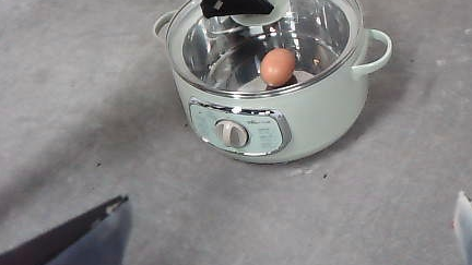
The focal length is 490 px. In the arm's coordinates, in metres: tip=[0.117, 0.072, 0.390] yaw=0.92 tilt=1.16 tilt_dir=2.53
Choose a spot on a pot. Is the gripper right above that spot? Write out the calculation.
Pot: at (252, 121)
Spot straight below the gripper: below the image
Error right in the image ≈ -0.074 m
Error up in the image ≈ 0.295 m
Image right, in the arm's axes = (cos(yaw), sin(yaw)) = (cos(0.92), sin(0.92)) = (0.606, 0.796)
Image up, in the arm's axes = (-sin(yaw), cos(yaw)) = (-0.796, 0.606)
Move = error right * image right + error up * image up = -0.074 * (0.606, 0.796) + 0.295 * (-0.796, 0.606) = (-0.280, 0.120) m
New position = tip + move = (0.117, 0.072) + (-0.280, 0.120) = (-0.163, 0.192) m
Distance to move = sqrt((-0.280)^2 + 0.120^2) = 0.305 m
Lined up (within 0.02 m)? 0.305 >= 0.02, so no
